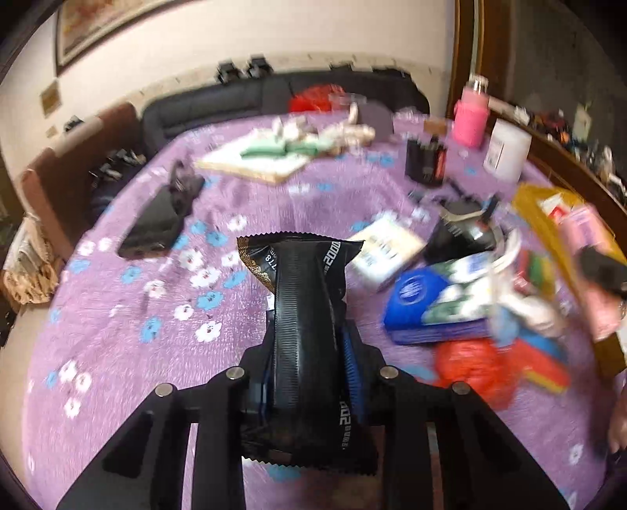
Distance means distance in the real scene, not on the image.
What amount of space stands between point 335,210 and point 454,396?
0.217m

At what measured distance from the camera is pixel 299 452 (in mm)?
64

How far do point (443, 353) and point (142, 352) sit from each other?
0.209m

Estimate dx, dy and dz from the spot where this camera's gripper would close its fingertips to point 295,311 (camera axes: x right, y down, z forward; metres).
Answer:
(-0.006, -0.016, -0.036)

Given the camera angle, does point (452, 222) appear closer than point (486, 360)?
No

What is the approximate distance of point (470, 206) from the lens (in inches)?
6.89

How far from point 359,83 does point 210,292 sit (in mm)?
1512

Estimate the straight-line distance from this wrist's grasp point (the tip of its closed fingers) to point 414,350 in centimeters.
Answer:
7.7

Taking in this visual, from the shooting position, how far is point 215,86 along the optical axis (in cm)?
104.7

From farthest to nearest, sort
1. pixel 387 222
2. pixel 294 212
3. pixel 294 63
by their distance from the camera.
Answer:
1. pixel 294 63
2. pixel 294 212
3. pixel 387 222

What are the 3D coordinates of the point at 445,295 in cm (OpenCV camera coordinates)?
(7.6, 1.8, 12.2)

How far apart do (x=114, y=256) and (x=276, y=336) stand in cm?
24.2

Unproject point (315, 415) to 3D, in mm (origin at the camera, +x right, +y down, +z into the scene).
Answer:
(1, 52, 71)

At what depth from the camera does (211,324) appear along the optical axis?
16.3 cm

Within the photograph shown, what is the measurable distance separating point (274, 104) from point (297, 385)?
1399mm

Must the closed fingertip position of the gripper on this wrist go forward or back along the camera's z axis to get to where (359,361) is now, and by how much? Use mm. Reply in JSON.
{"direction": "back", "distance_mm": 48}

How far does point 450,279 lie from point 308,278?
0.087m

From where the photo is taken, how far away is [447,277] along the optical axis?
13.0 cm

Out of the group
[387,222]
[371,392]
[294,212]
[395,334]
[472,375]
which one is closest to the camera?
[371,392]

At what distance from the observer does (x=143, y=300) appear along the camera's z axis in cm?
17.3

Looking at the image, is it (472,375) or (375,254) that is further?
(375,254)

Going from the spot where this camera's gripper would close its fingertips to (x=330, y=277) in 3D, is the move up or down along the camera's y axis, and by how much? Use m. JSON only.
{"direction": "up", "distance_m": 0.028}

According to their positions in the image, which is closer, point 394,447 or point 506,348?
point 394,447

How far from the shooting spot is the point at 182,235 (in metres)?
0.225

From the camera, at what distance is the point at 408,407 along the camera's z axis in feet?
0.196

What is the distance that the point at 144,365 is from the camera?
0.443ft

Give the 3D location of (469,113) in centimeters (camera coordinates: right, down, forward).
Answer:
(35.4, -33.9, 37.9)
